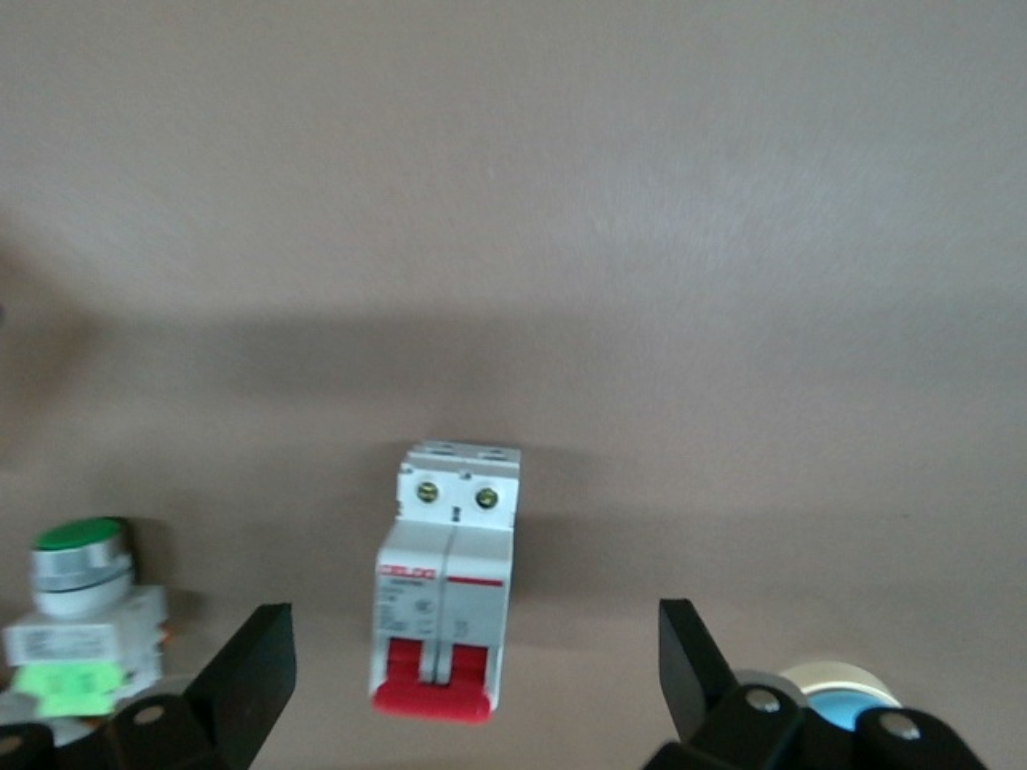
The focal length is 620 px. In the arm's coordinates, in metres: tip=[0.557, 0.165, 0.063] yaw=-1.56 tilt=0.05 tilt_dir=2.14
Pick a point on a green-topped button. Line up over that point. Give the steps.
Green-topped button: pixel (77, 620)
Where the gripper would land: (478, 604)
Offset right in the picture ≈ -0.144 m
Offset up in the picture ≈ -0.026 m
Picture right, in the arm's axes = (cos(yaw), sin(yaw)) = (cos(-1.56), sin(-1.56)) = (0.011, -1.000)
Picture up, in the arm's axes = (-sin(yaw), cos(yaw)) = (1.000, 0.011)
Move = offset right × picture right + offset up × picture up = -0.144 × (0.011, -1.000) + (-0.026) × (1.000, 0.011) = (-0.028, 0.144) m
Target = tip + move = (0.557, 0.165) + (-0.028, 0.144) = (0.529, 0.309) m
Length of the move = √((-0.028)² + 0.144²) = 0.147 m
Already lined up (within 0.02 m)? 0.147 ≥ 0.02, so no
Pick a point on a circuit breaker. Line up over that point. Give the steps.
Circuit breaker: pixel (446, 578)
Where the gripper would land: (478, 604)
Offset right in the picture ≈ -0.009 m
Offset up in the picture ≈ 0.007 m
Picture right, in the arm's axes = (cos(yaw), sin(yaw)) = (cos(-1.56), sin(-1.56)) = (0.011, -1.000)
Picture up, in the arm's axes = (-sin(yaw), cos(yaw)) = (1.000, 0.011)
Move = offset right × picture right + offset up × picture up = -0.009 × (0.011, -1.000) + 0.007 × (1.000, 0.011) = (0.007, 0.009) m
Target = tip + move = (0.557, 0.165) + (0.007, 0.009) = (0.564, 0.174) m
Length of the move = √(0.007² + 0.009²) = 0.011 m
Already lined up (within 0.02 m)? 0.011 < 0.02, so yes
